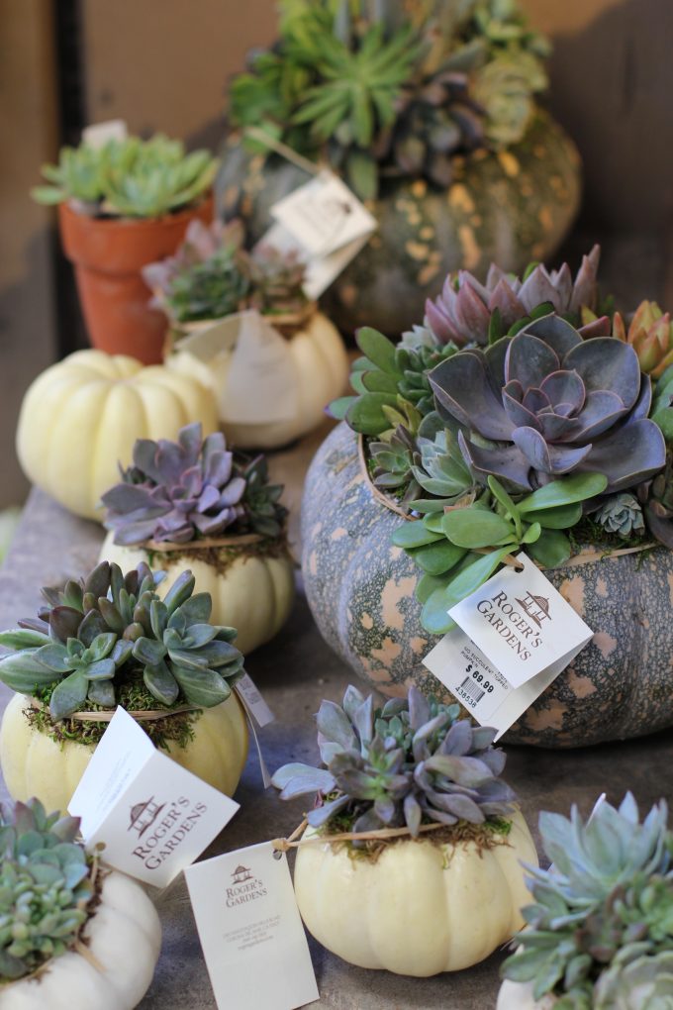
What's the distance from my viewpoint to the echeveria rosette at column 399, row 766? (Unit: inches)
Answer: approximately 27.1 inches
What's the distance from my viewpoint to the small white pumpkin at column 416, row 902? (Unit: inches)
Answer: approximately 26.9 inches
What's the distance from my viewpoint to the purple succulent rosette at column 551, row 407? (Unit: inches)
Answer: approximately 29.5 inches
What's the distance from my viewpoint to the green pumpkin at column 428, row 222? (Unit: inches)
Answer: approximately 47.0 inches
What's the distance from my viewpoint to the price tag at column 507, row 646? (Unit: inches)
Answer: approximately 29.6 inches
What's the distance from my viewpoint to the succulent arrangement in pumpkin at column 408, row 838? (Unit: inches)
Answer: approximately 27.1 inches
